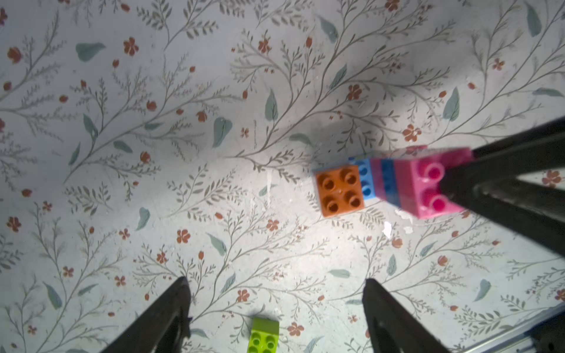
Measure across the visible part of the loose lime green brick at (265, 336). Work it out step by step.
Physical span ≈ 3.1 cm
Edge pixels: (250, 334), (278, 339)
Span in pixels = √((278 - 250)² + (339 - 334)²) = 28 px
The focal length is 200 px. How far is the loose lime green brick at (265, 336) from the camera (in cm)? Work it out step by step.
Distance = focal length · physical span / span in pixels = 200 · 3.1 / 28 = 22.1 cm
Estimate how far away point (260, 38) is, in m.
0.209
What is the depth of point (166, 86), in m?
0.214
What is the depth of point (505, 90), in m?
0.212
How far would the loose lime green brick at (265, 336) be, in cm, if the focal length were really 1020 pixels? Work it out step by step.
Distance = focal length · physical span / span in pixels = 1020 · 3.1 / 28 = 112.9 cm
